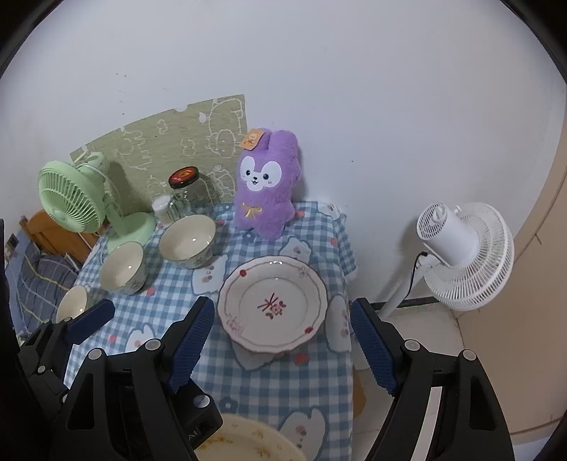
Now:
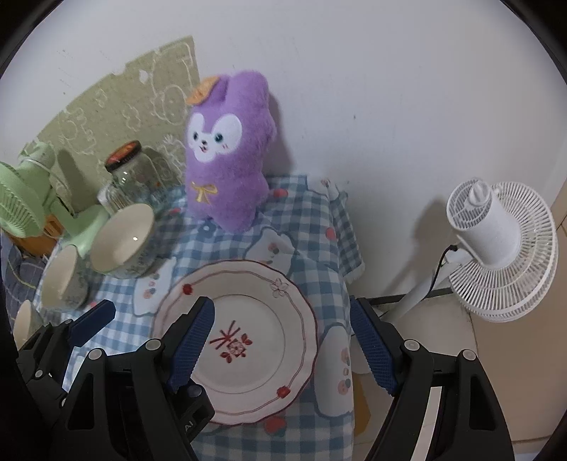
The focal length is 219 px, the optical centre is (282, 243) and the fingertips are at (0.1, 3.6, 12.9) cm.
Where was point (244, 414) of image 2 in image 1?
[284, 345]
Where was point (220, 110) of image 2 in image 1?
[266, 157]
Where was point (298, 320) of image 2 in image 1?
[316, 290]
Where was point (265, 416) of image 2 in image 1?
[298, 345]
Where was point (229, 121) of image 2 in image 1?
[272, 165]
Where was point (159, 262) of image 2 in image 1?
[213, 258]
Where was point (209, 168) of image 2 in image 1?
[258, 195]
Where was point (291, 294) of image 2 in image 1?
[311, 275]
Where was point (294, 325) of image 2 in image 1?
[313, 293]
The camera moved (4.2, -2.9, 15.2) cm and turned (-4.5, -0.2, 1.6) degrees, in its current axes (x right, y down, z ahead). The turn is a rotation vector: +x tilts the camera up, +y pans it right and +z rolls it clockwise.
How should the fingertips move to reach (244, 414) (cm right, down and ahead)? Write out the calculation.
Match in image 1: (284, 345)
Lens distortion: too large to triangulate
Depth by eye ≈ 14.8 cm
Right of the camera ≈ -3.3 cm
Down from the camera ≈ 15.1 cm
Offset = (right, down, depth) − fingertips = (-3.3, 15.1, 14.8) − (0.1, 3.6, 12.9) = (-3.4, 11.5, 1.9) cm
Between the fingers? no
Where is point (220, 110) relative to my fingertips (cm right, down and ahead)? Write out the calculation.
Match in image 1: (266, 157)
Lens distortion: too large to triangulate
Depth by eye ≈ 22.5 cm
Right of the camera ≈ -7.5 cm
Down from the camera ≈ -16.3 cm
Offset = (right, down, depth) − fingertips = (-7.5, -16.3, 22.5) − (0.1, 3.6, 12.9) = (-7.6, -19.9, 9.6) cm
Between the fingers? no
